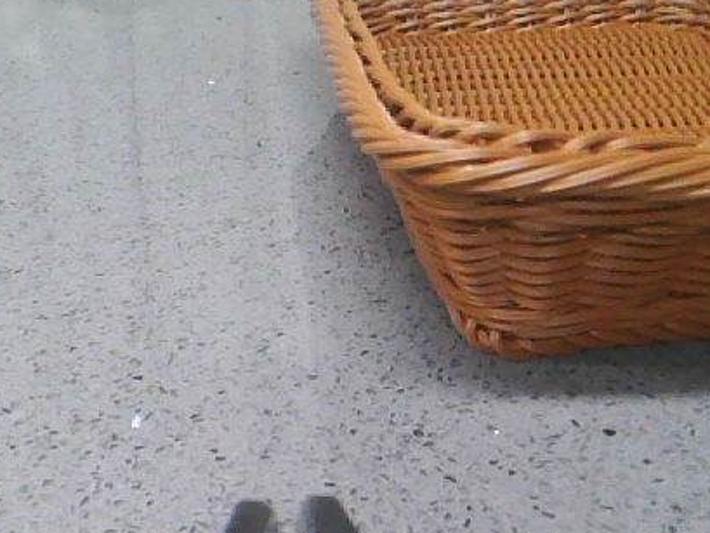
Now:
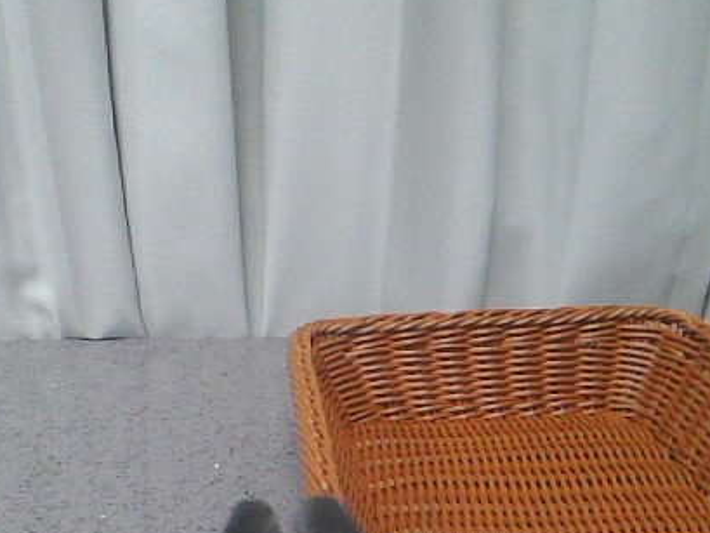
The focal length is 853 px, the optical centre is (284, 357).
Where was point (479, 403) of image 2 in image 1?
[510, 15]
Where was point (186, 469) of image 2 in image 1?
[178, 85]
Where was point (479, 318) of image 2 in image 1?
out of view
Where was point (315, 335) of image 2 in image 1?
out of view
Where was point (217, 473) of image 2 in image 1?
[213, 88]
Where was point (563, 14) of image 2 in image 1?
out of view
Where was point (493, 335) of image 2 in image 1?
out of view
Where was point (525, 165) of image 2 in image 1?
out of view
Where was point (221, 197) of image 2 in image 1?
out of view
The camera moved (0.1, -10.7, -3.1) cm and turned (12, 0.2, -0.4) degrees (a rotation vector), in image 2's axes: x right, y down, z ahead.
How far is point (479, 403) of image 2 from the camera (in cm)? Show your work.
In image 1: (510, 15)
Lens distortion: small
With the camera's turn undone = (510, 15) rotated by (-12, -0.2, 0.4) degrees = (495, 211)
Parallax in y = 211 - 403 = -192 px
Pixels from centre = 211 - 357 = -146 px
Depth = (focal length × move down - pixels from centre × move ahead) / parallax = (853 × (-10.7) - (-146) × (-3.1)) / (-192) = (-9127.1 - 452.6) / (-192) = -9579.7 / (-192) = 49.9 cm
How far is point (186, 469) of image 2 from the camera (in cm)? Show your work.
In image 1: (178, 85)
Lens distortion: small
With the camera's turn undone = (178, 85) rotated by (-12, -0.2, 0.4) degrees = (181, 271)
Parallax in y = 271 - 469 = -198 px
Pixels from centre = 271 - 357 = -86 px
Depth = (focal length × move down - pixels from centre × move ahead) / parallax = (853 × (-10.7) - (-86) × (-3.1)) / (-198) = (-9127.1 - 266.6) / (-198) = -9393.7 / (-198) = 47.4 cm
